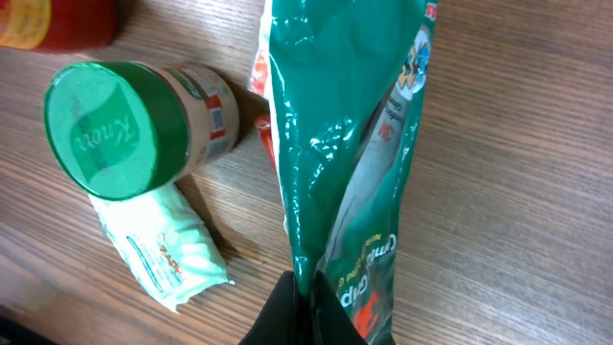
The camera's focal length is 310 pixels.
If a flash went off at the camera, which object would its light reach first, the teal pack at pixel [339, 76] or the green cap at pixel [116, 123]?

The teal pack

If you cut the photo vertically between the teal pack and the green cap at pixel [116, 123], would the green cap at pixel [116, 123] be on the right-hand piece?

No

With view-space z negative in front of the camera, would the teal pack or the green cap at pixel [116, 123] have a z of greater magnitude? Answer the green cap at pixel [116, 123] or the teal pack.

The green cap

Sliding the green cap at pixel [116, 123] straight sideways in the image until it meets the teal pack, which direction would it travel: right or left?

Right

